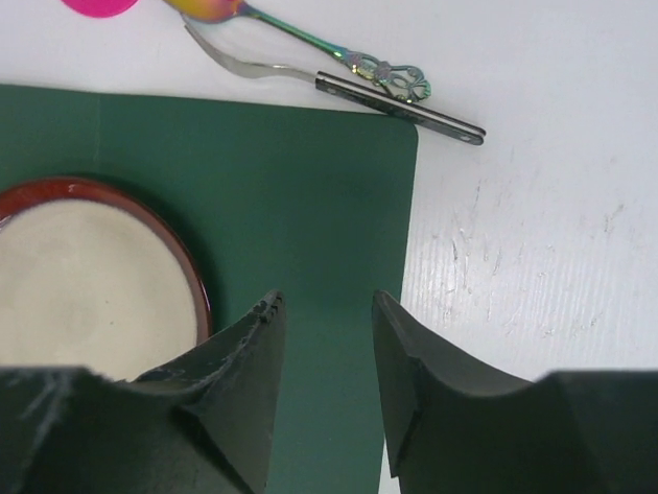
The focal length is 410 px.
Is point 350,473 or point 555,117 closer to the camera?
point 555,117

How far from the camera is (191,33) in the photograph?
276 mm

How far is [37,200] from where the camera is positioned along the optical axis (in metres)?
0.278

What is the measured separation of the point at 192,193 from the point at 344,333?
0.475ft

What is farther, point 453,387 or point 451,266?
point 451,266

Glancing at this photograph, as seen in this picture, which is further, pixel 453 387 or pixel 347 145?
pixel 347 145

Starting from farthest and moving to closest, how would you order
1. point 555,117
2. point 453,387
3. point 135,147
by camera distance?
point 135,147 > point 555,117 > point 453,387

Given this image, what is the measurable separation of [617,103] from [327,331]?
9.63 inches

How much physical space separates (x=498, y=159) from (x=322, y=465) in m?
0.250

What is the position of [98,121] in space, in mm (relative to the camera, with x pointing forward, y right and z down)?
(287, -163, -89)

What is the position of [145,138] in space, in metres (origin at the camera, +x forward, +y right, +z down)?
(0.285, -0.128, -0.076)

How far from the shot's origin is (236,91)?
0.914 ft

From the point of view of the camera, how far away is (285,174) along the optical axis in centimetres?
28.0

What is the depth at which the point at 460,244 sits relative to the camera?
0.276m

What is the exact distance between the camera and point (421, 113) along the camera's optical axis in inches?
10.21

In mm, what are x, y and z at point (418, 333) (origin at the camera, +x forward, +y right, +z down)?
(101, 22, 22)

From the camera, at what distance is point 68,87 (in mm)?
288

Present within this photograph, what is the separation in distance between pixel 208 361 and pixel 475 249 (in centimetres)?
23.1

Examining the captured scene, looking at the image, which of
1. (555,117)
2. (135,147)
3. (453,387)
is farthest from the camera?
(135,147)

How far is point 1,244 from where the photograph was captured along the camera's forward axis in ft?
0.950

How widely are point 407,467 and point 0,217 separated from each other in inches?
12.56

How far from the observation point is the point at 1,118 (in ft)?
0.958

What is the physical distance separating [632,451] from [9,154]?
0.376 m
